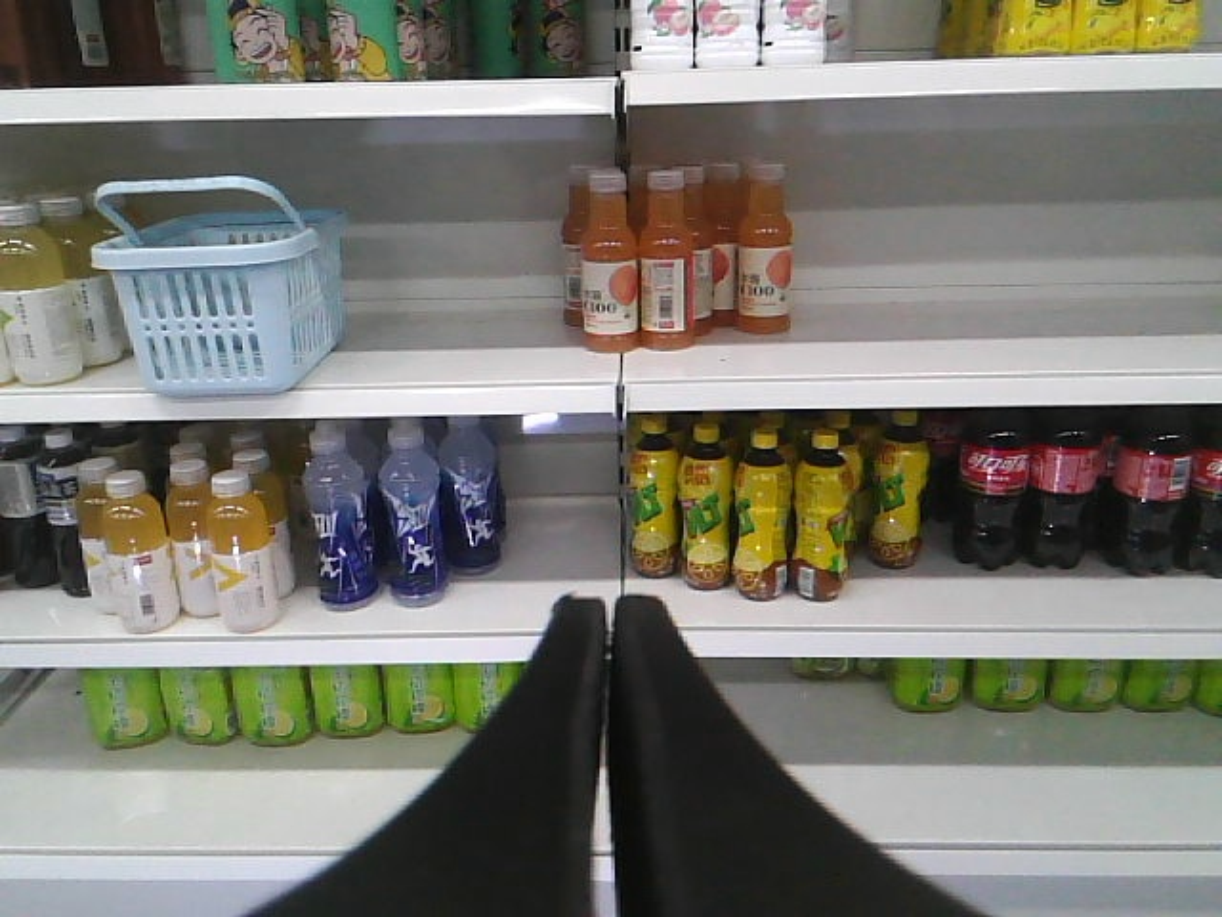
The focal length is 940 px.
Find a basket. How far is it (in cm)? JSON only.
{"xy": [231, 300], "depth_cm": 91.1}
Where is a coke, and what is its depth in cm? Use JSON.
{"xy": [995, 459], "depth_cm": 112.6}
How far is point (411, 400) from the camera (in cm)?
97.7
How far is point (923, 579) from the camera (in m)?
1.16
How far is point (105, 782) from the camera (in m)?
1.23
